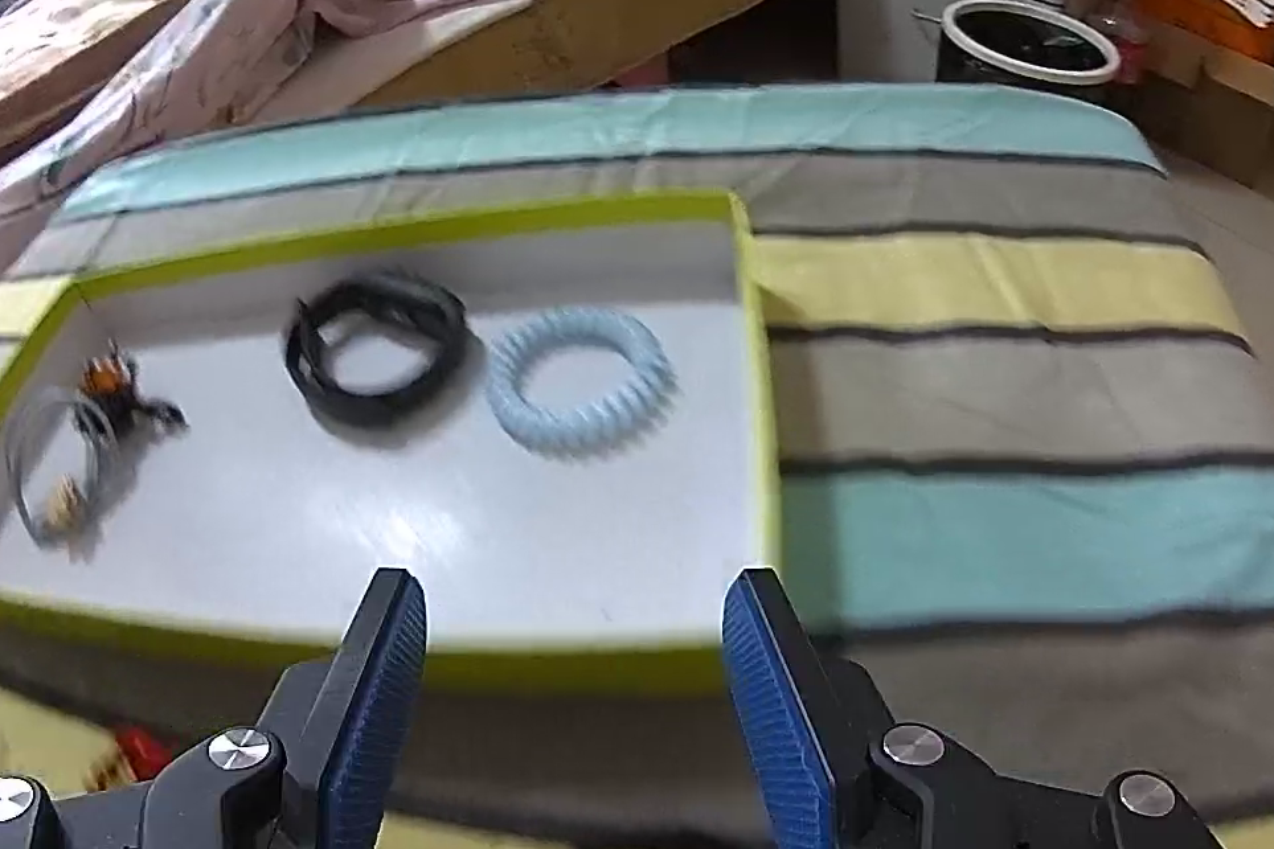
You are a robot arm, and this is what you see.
Q1. In this picture, how far from the camera is the striped cloth? Roughly is fine.
A1. about 19 cm

Q2. I'm curious how wide the black wristband is. Roughly is fine.
A2. about 6 cm

Q3. Give the depth of the black wristband relative to the camera. Roughly is fine.
A3. about 27 cm

